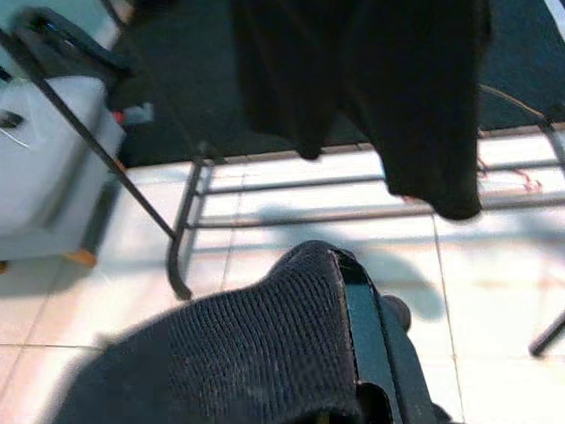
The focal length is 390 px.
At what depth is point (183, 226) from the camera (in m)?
1.02

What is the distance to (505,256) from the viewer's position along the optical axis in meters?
0.92

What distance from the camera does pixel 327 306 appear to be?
0.07 metres

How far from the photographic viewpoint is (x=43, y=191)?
0.95 m

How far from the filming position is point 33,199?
94.3 centimetres

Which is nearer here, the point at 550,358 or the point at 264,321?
the point at 264,321

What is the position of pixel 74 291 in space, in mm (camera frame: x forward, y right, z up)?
(1202, -637, -243)

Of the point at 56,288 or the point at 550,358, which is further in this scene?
the point at 56,288

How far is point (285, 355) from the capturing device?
2.52 inches

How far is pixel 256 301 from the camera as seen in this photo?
0.07 metres

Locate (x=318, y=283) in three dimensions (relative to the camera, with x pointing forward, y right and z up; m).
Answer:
(0.073, 0.007, -0.013)

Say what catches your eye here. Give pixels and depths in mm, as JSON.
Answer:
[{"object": "knit fabric", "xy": [224, 371], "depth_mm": 64}]

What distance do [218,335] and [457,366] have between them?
92.0 centimetres

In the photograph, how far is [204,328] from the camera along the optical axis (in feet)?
0.23

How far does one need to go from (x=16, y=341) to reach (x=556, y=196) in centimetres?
153.4

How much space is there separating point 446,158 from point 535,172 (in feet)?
2.19

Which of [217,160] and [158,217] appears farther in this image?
[217,160]

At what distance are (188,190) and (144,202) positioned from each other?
0.23m
